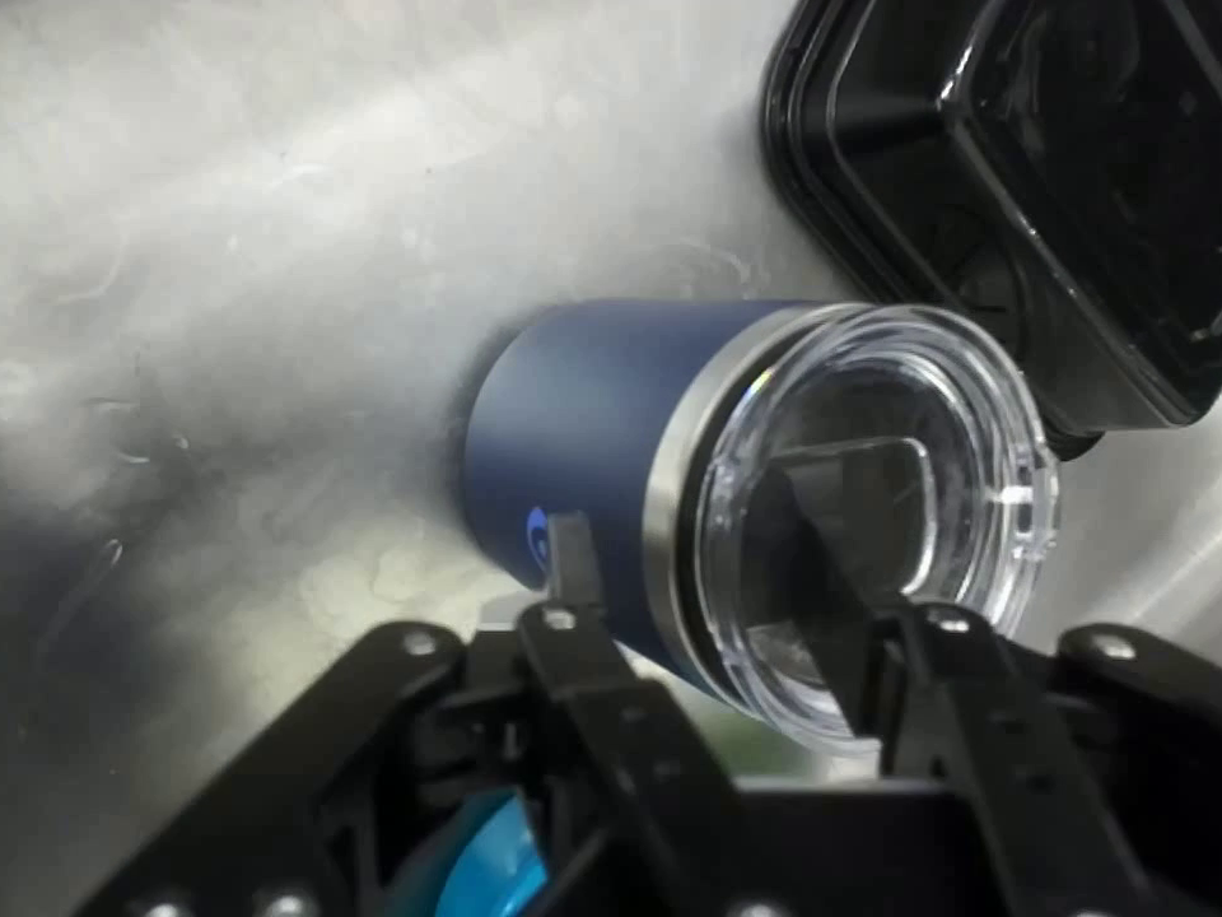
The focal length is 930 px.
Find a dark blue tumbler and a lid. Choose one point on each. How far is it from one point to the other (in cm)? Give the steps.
Dark blue tumbler: pixel (681, 418), depth ≈ 18.1 cm
Lid: pixel (878, 443), depth ≈ 18.7 cm
Difference in the image plane ≈ 4.1 cm
Depth difference = 18.7 − 18.1 = 0.6 cm
Distance = √(difference in the image plane² + depth difference²) = √(4.1² + 0.6²) = 4.1 cm
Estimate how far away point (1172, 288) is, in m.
0.316
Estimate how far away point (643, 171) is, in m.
0.273
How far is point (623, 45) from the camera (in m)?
0.263
